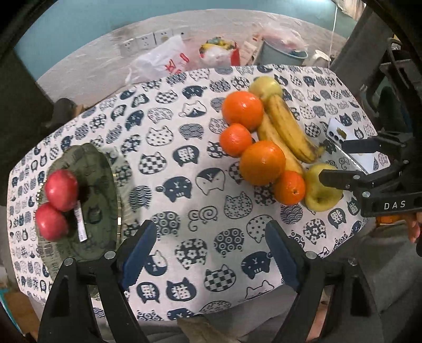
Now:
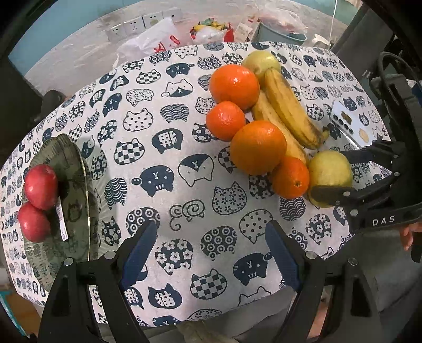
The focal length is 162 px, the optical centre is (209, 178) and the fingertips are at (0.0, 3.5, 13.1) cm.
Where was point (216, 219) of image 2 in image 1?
[227, 222]
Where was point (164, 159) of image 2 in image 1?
[183, 171]
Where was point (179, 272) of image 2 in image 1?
[195, 267]
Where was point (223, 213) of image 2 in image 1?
[232, 217]
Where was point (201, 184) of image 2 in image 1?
[215, 193]
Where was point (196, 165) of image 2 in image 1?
[211, 177]
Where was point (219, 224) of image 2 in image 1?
[229, 227]
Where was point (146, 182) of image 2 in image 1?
[168, 190]
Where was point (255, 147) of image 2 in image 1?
[259, 162]
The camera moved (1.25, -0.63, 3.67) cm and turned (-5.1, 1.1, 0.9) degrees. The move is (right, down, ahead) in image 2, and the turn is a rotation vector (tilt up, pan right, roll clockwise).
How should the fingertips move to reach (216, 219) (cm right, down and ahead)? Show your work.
In image 1: (227, 222)
Lens distortion: small
With the camera's turn undone = (227, 222) rotated by (5.1, -1.1, -0.9) degrees = (224, 207)
Disparity in y = 207 - 219 = -12 px
Pixels from centre = 207 - 178 = 29 px
Depth = (focal length · move down - pixels from centre · move ahead) / disparity = (162 · (-0.63) - 29 · 3.67) / (-12) = (-102.06 - 106.43) / (-12) = -208.49 / (-12) = 17.4 cm
Right of the camera ≈ 0.7 cm
Down from the camera ≈ 4.6 cm
From the fingertips = (right, down, depth) - fingertips = (0.7, 4.6, 17.4) - (0.0, 3.5, 13.1) = (0.7, 1.1, 4.3) cm
Would closing now pinch that exact spot? no
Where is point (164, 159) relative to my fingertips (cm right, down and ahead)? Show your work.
In image 1: (183, 171)
Lens distortion: too large to triangulate
Estimated depth ≈ 18.5 cm
Right of the camera ≈ -5.4 cm
Down from the camera ≈ -2.2 cm
From the fingertips = (right, down, depth) - fingertips = (-5.4, -2.2, 18.5) - (0.0, 3.5, 13.1) = (-5.4, -5.7, 5.4) cm
Would closing now pinch that exact spot? no
